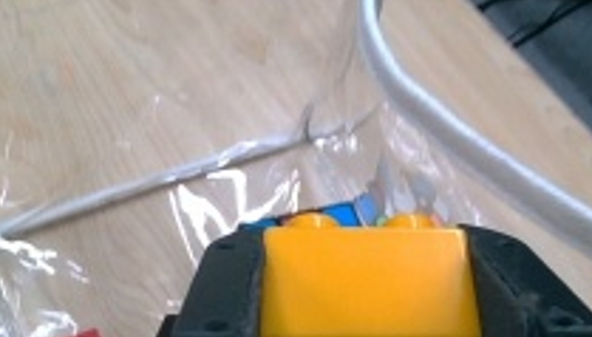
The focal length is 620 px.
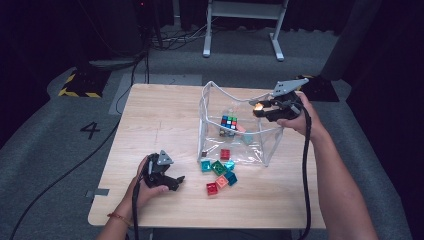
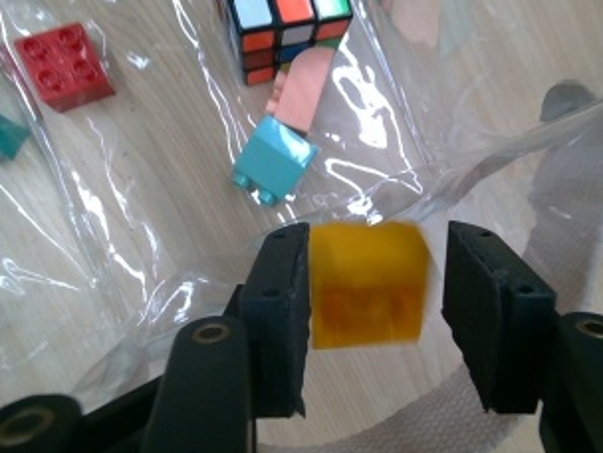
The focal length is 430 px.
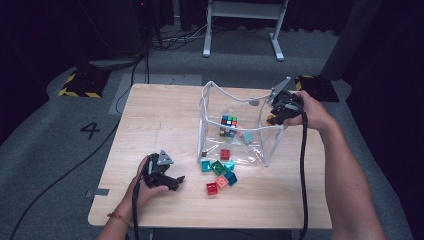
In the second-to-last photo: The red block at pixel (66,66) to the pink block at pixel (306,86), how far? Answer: 0.117 metres
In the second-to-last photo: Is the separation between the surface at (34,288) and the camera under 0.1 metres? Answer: nope
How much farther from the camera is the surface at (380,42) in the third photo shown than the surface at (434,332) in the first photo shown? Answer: 0.177 metres
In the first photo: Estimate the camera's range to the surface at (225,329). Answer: 0.071 metres
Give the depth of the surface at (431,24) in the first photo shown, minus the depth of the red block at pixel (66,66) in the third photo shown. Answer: 0.247 metres
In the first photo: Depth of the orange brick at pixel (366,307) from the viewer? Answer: 0.089 metres
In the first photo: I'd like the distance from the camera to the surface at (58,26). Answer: 0.413 metres
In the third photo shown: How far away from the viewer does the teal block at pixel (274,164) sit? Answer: 0.223 metres
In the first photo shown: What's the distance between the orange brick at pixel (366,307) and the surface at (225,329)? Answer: 0.027 metres
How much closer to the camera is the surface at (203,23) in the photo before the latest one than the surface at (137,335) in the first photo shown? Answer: 0.045 metres
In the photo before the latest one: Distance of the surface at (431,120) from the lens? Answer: 0.266 metres
